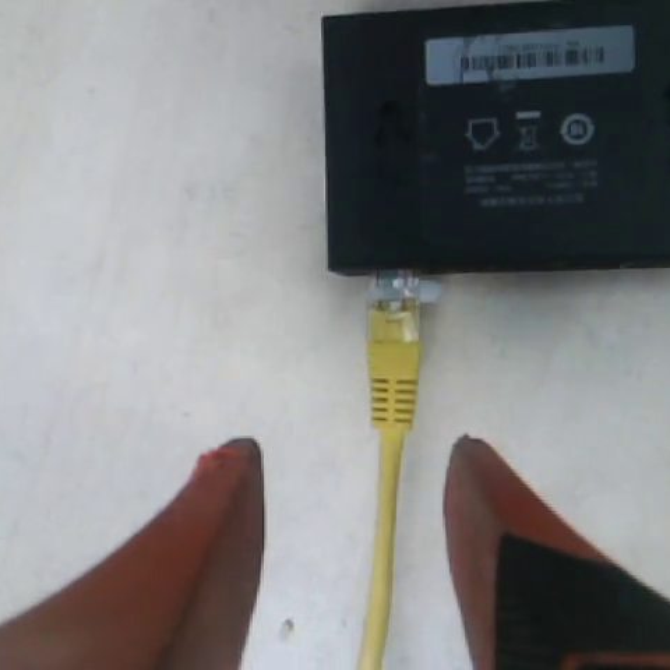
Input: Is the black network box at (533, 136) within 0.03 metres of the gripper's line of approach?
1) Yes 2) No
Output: 2
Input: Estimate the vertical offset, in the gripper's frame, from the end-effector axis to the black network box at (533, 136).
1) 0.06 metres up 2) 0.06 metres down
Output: 1
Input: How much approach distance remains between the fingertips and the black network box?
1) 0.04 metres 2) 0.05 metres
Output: 1
